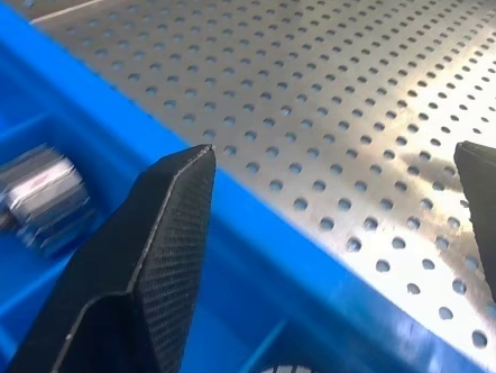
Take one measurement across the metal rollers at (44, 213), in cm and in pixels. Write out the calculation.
Actual size ≈ 3.9 cm
Endpoints: (15, 159), (64, 249)
Size in pixels = √((64 − 15)² + (249 − 159)²) = 102 px
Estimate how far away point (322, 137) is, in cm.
23.8
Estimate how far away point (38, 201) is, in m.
0.148
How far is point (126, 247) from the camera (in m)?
0.066
